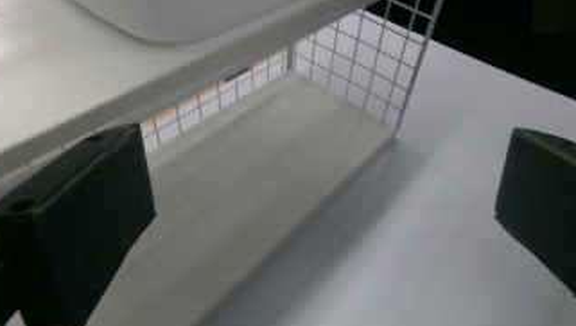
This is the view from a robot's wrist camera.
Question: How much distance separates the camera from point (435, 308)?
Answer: 296 mm

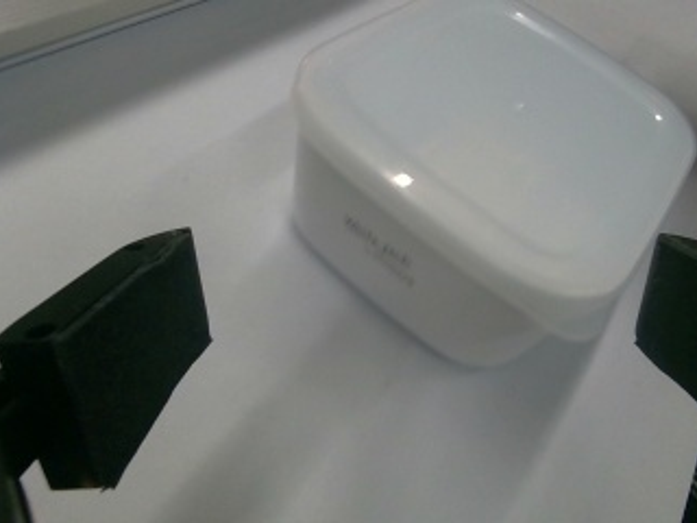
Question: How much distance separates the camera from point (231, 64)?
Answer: 234 mm

